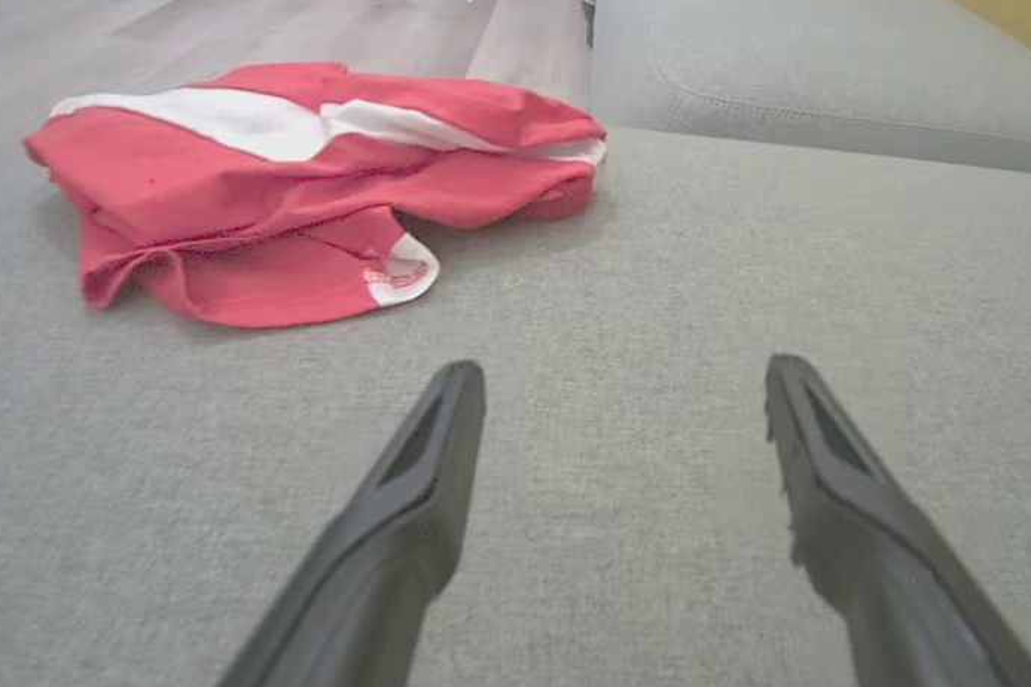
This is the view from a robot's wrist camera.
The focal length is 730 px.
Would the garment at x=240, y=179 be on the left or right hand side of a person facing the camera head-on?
right
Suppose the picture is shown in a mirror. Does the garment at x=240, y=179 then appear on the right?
yes
